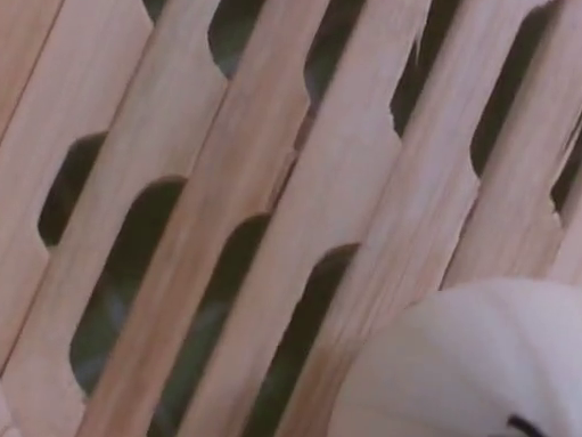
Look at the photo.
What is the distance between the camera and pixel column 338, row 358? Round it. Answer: 15 centimeters.
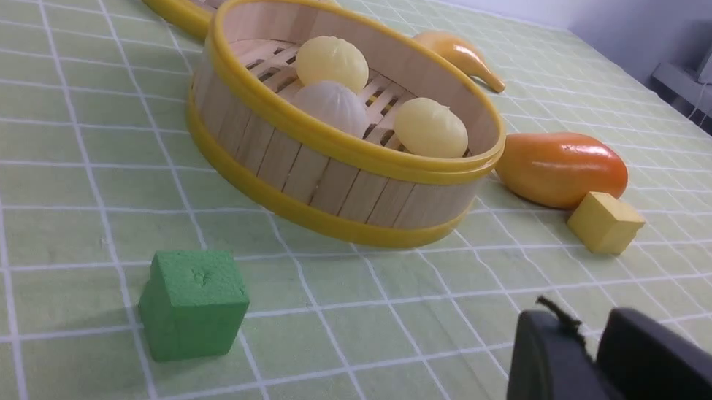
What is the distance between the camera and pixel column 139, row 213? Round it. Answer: 35 centimeters.
